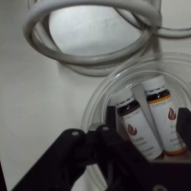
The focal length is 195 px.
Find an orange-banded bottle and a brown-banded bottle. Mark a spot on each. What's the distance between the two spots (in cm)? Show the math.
Orange-banded bottle: at (164, 116), depth ~ 17.8 cm
Brown-banded bottle: at (139, 130), depth ~ 18.0 cm
Offset in the image plane ~ 2.6 cm
Depth offset = 18.0 - 17.8 = 0.2 cm
Distance = sqrt(offset in the image plane**2 + depth offset**2) = sqrt(2.6**2 + 0.2**2) = 2.6 cm
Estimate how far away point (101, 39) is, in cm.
20.0
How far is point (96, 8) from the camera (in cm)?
19.6
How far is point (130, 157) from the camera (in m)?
0.089
